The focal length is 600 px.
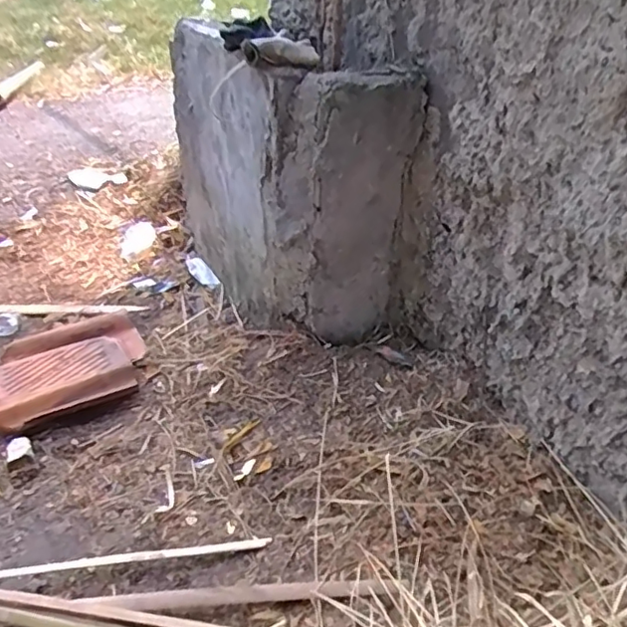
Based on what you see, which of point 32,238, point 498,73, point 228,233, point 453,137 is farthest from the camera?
point 32,238

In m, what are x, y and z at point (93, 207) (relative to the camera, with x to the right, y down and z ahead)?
(-0.693, -0.333, 1.884)

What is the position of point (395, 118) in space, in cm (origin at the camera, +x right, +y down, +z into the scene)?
(15.2, -36.0, 110.9)

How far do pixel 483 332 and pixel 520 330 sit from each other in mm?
86

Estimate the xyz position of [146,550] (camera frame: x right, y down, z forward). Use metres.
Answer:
(-0.269, 0.384, 0.969)

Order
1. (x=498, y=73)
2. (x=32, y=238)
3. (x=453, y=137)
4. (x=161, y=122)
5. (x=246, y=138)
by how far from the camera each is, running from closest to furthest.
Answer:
(x=498, y=73)
(x=453, y=137)
(x=246, y=138)
(x=32, y=238)
(x=161, y=122)

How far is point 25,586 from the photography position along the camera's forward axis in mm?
928

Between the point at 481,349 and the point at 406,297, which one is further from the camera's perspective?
the point at 406,297

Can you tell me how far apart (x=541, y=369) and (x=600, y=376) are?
0.368 feet

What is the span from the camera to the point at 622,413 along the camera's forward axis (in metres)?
0.91

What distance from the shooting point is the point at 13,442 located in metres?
1.15

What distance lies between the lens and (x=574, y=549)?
3.092ft

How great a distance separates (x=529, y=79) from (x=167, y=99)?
2.11 m

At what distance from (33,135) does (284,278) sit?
1.66m

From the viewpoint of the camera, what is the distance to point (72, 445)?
116.7 centimetres

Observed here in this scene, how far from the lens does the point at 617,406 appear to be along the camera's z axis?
2.995ft

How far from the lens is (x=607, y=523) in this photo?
968 mm

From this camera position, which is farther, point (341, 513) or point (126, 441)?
point (126, 441)

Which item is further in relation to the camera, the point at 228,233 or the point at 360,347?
the point at 228,233

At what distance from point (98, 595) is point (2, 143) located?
2.01 meters

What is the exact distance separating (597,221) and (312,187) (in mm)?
492

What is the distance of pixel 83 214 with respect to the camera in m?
1.85

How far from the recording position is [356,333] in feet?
4.36
